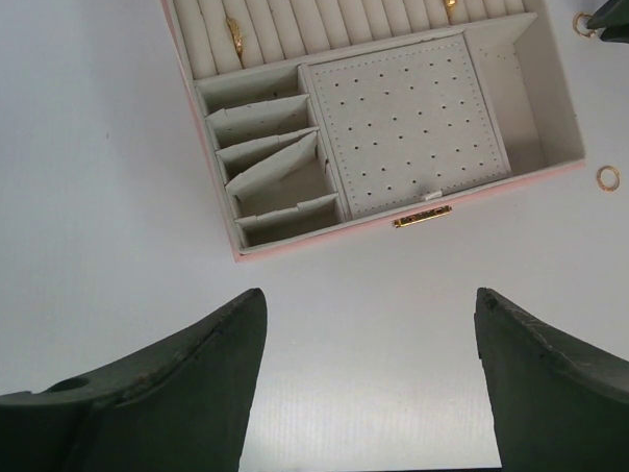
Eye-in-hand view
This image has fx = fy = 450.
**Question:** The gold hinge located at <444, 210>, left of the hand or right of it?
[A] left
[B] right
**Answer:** [B]

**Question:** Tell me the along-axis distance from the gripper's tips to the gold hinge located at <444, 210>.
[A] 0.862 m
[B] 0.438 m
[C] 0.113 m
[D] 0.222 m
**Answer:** [C]

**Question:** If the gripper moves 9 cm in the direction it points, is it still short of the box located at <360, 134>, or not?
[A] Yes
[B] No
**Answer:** [A]

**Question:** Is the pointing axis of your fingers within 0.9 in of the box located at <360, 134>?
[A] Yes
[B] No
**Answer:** [B]

